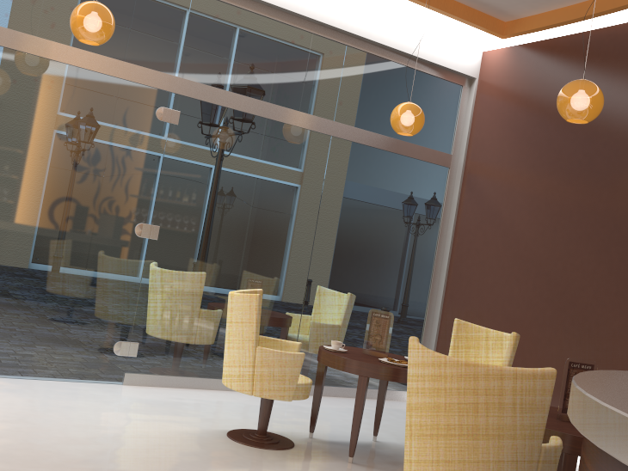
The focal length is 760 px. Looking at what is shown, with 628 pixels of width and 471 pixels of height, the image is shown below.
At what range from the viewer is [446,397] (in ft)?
11.1

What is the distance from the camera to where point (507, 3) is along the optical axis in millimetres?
7240

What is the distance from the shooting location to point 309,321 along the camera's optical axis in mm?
7337

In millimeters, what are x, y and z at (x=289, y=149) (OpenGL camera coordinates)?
(-230, 800, -7096)

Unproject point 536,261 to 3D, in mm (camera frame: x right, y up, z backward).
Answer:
(2068, -242, -7160)

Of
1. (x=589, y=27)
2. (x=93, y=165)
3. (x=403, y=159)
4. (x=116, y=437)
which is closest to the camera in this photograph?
(x=116, y=437)

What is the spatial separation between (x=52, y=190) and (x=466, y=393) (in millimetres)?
3922

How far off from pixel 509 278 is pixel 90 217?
394 cm

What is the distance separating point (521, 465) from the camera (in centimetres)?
332

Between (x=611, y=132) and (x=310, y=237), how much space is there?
2.83 m

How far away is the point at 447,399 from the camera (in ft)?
11.1

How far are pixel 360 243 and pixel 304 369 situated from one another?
4.40ft

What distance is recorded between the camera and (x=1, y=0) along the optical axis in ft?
18.6

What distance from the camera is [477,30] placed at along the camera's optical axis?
7771mm

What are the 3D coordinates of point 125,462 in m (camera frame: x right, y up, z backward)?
(-1.06, -1.28, -4.31)

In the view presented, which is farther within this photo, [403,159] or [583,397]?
[403,159]

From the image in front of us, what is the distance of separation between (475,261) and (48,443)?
475cm

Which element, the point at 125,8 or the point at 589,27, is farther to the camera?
the point at 589,27

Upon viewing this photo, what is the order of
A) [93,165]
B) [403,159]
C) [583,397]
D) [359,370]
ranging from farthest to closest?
[403,159], [93,165], [359,370], [583,397]

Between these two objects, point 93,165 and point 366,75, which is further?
point 366,75

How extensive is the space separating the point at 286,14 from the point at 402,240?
2.56 meters

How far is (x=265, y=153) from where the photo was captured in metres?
6.96

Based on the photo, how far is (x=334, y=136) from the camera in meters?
7.34
